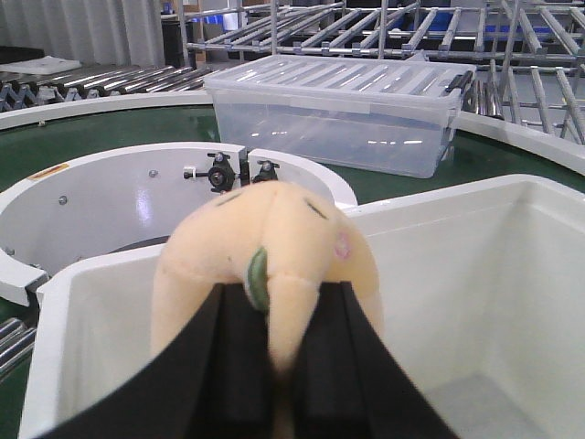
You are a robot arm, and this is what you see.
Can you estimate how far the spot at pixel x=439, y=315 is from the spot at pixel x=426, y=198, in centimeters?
It comes to 12.2 cm.
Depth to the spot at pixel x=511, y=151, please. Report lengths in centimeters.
Depth: 106.6 cm.
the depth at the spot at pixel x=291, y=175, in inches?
It's 37.4 in away.
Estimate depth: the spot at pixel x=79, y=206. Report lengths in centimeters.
That's 97.3 cm.
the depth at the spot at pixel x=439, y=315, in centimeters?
Close to 41.6 cm.
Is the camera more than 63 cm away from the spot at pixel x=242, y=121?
yes
